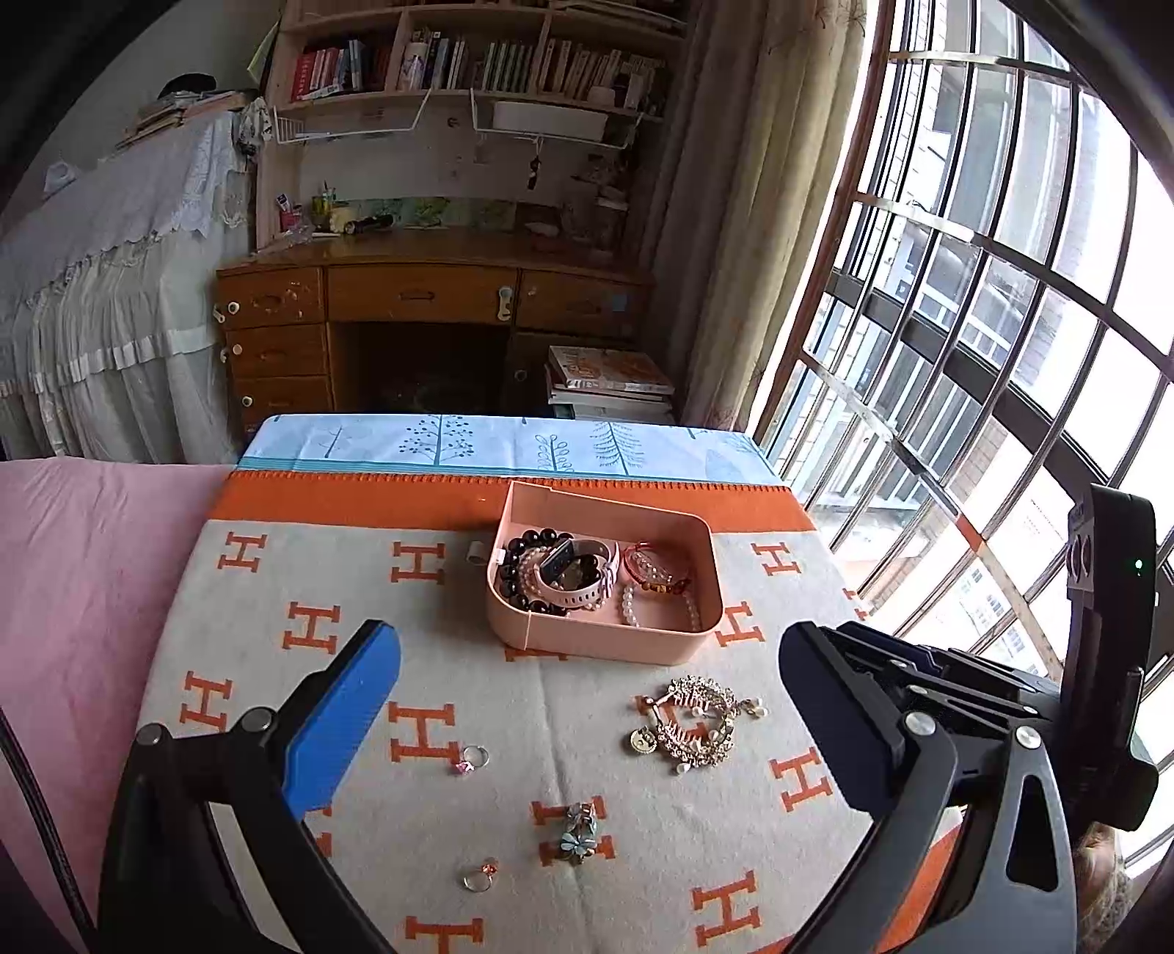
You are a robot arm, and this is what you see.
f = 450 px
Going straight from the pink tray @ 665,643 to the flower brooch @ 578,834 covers 14.4 centimetres.
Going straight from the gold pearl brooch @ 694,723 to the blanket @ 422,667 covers 19.7 centimetres.
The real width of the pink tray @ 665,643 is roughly 18.2 centimetres.
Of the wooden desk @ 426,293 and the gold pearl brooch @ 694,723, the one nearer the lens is the gold pearl brooch.
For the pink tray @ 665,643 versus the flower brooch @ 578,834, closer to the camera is the flower brooch.
